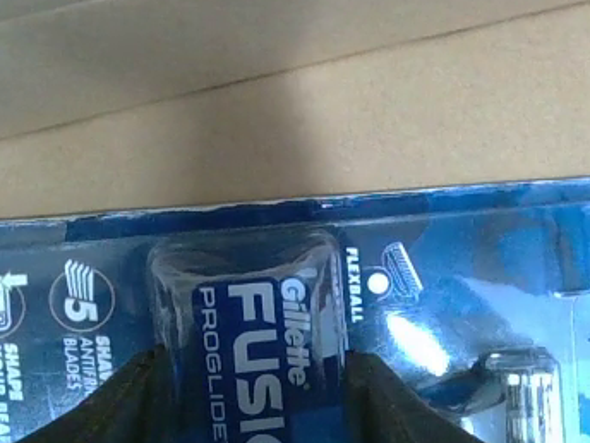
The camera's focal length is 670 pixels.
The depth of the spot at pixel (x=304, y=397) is 5.2 in.
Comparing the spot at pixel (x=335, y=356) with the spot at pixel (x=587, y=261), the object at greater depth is the spot at pixel (x=587, y=261).
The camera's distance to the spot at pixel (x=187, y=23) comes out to 5.0 in.
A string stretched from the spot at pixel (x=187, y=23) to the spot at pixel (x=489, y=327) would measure 3.8 in.
